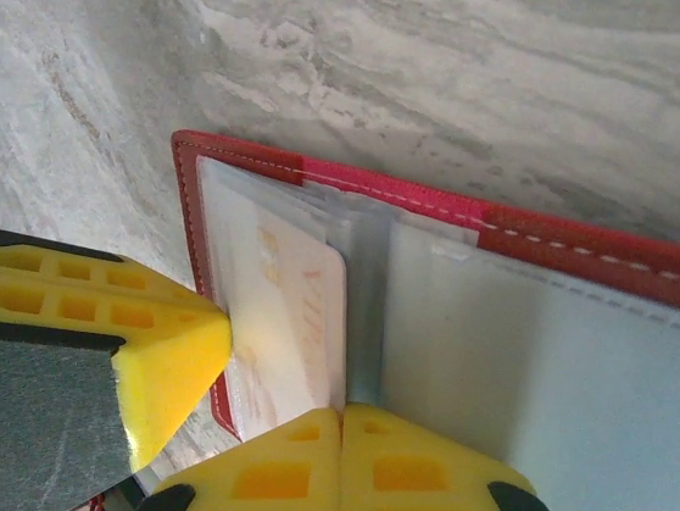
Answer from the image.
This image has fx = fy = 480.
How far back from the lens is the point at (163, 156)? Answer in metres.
0.159 metres
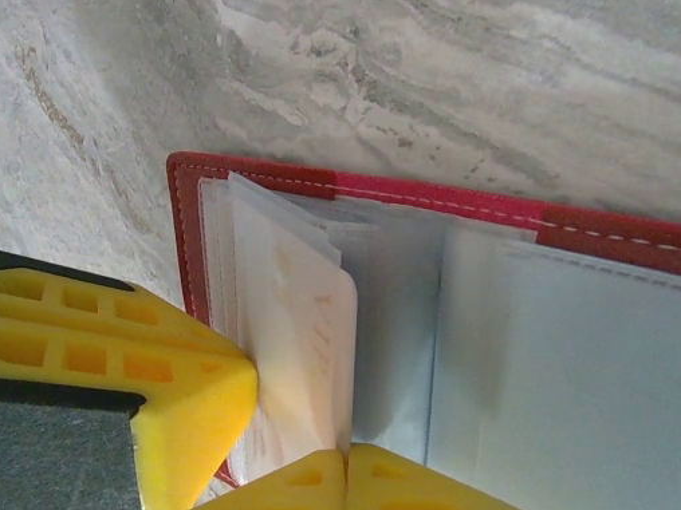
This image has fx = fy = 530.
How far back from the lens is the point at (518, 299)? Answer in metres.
0.080 metres
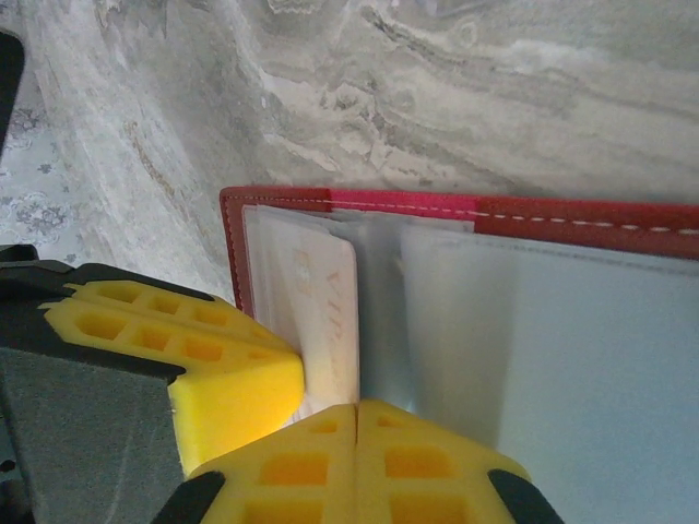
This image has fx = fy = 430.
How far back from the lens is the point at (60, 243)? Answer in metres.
0.532 metres
